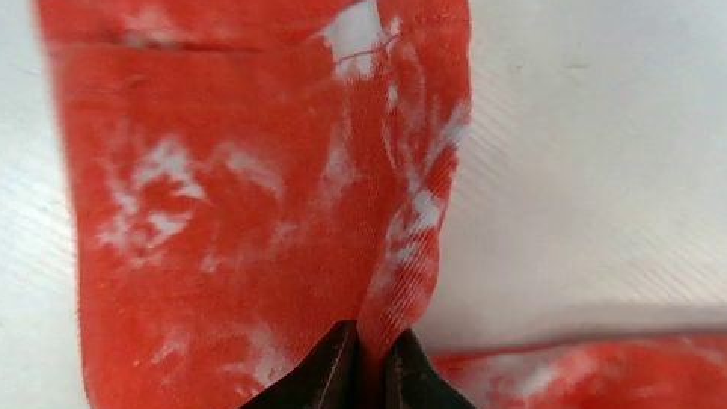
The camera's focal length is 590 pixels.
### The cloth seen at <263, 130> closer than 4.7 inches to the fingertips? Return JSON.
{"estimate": true}

